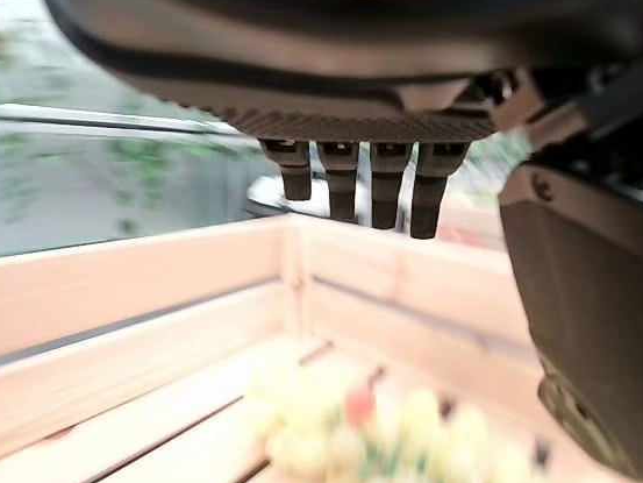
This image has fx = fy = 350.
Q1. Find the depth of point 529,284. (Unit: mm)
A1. approx. 69 mm

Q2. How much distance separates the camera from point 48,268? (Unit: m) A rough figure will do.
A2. approx. 0.27 m

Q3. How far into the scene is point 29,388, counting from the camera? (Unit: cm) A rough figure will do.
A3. approx. 26 cm

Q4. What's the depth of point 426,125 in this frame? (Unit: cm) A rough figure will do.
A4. approx. 6 cm

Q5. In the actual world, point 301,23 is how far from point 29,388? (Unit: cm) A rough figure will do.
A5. approx. 31 cm

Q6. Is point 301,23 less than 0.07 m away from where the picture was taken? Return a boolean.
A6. true

